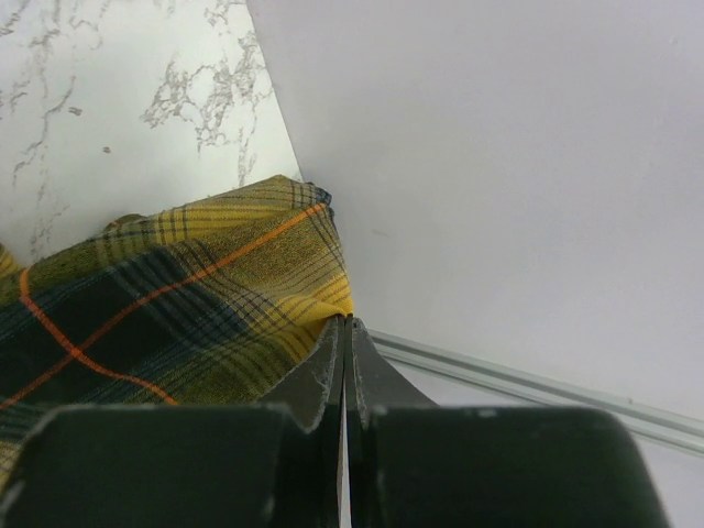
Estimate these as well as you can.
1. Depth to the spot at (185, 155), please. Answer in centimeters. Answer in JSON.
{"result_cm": 31.8}
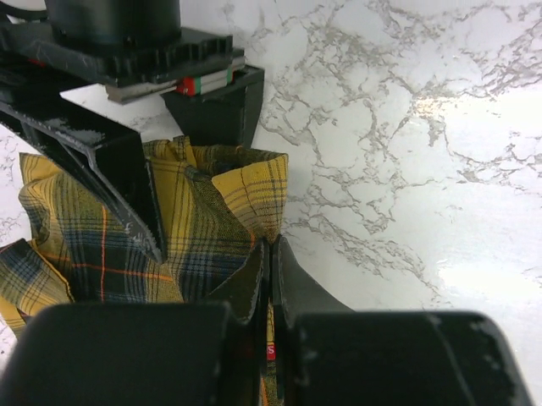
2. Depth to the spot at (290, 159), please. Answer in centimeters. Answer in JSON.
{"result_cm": 21.0}
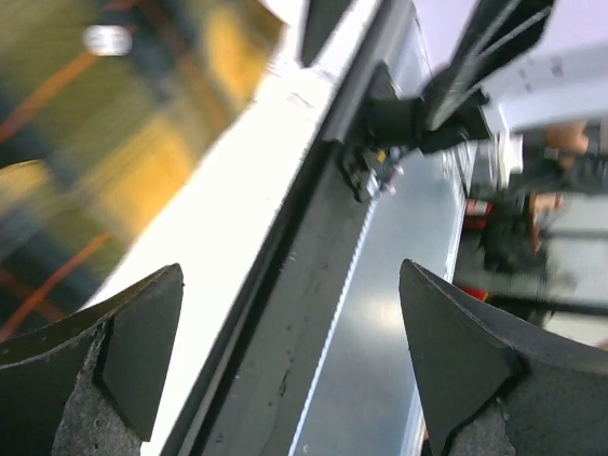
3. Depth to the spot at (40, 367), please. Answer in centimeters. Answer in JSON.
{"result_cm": 6.5}
